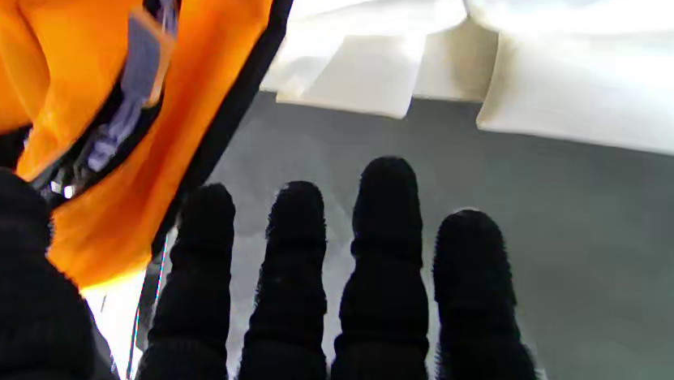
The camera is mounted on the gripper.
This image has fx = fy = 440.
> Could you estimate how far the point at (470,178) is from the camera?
Somewhere near 69.8 cm.
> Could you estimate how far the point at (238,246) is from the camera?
Somewhere near 97.6 cm.
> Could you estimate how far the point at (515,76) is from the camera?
Somewhere near 69.0 cm.
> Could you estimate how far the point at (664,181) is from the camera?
Somewhere near 57.2 cm.
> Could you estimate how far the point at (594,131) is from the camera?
Somewhere near 62.1 cm.
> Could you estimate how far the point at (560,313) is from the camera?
Somewhere near 59.8 cm.
